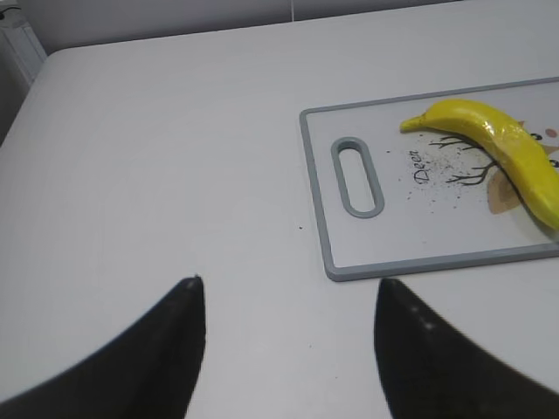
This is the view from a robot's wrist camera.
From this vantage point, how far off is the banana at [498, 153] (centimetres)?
It's roughly 42.1 centimetres from the lens.
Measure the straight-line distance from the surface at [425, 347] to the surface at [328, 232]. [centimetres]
Close to 31.7 centimetres.
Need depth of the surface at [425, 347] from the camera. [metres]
It's roughly 0.083 metres from the lens.
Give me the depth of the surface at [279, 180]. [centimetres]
Around 45.2 centimetres.
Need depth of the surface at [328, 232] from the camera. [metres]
Somewhere near 0.400 metres.
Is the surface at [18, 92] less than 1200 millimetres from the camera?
Yes
